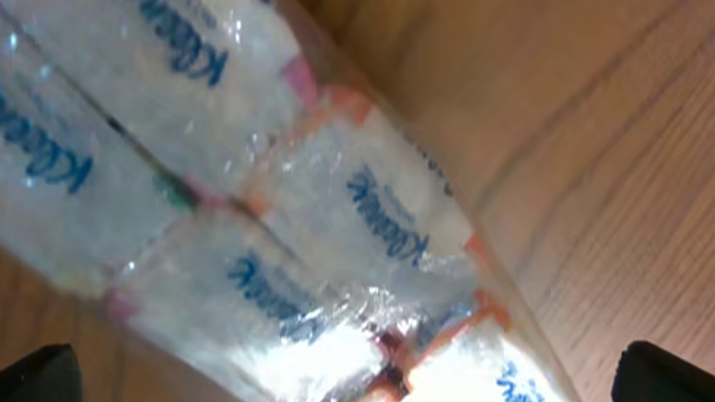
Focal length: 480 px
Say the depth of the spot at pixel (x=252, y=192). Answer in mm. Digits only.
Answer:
93
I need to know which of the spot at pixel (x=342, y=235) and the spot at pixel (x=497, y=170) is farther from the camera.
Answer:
spot at pixel (x=497, y=170)
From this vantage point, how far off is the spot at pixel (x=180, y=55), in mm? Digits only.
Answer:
81
